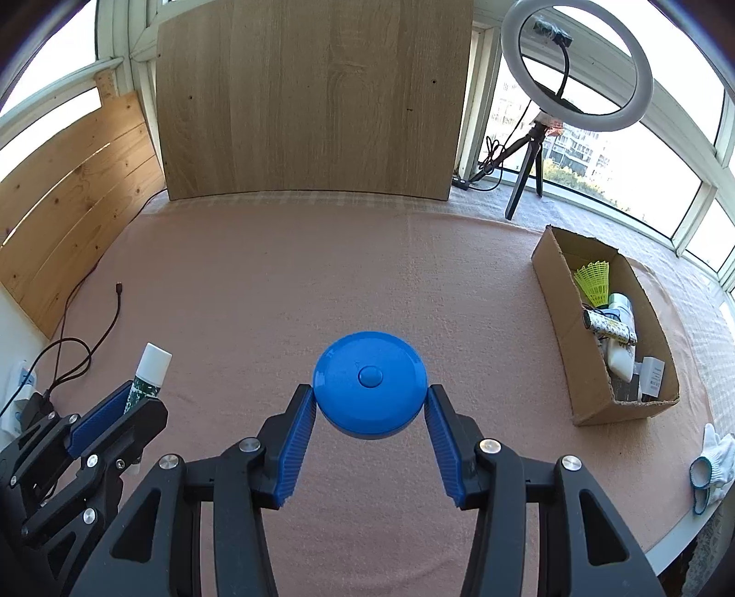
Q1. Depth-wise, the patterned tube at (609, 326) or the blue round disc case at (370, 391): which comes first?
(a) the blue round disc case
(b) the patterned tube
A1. (a)

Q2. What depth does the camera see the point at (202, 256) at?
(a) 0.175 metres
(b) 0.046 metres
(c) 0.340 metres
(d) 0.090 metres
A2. (c)

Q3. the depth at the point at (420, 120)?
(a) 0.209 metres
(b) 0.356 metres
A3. (b)

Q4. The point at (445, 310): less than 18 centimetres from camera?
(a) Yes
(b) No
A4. (b)

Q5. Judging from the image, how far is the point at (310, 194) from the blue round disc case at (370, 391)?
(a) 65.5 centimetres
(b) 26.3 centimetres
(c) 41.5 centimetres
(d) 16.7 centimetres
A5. (c)

